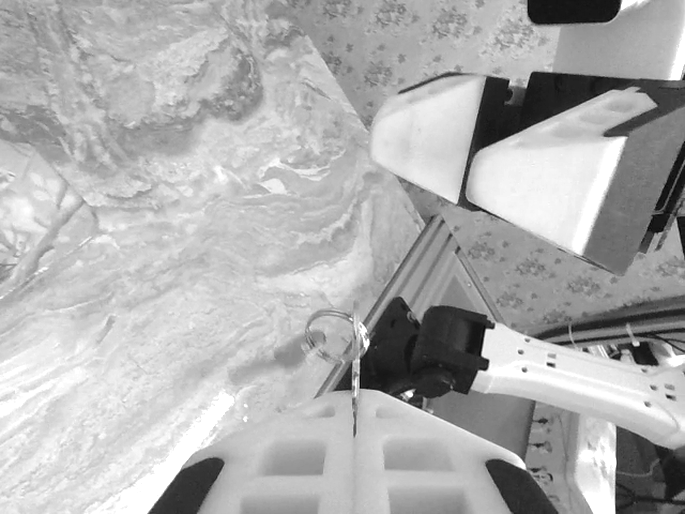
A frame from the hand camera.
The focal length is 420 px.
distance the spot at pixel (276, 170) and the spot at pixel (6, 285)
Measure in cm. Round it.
31 centimetres
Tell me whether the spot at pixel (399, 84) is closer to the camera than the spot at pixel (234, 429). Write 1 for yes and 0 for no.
0
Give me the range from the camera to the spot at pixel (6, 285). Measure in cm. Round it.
23 centimetres
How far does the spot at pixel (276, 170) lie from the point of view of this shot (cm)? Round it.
50 centimetres
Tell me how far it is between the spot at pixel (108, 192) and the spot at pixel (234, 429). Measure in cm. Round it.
24 centimetres
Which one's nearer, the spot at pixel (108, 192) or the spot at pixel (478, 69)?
the spot at pixel (108, 192)
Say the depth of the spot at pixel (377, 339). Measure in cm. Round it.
53 centimetres
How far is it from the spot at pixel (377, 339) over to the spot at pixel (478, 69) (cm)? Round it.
40 centimetres
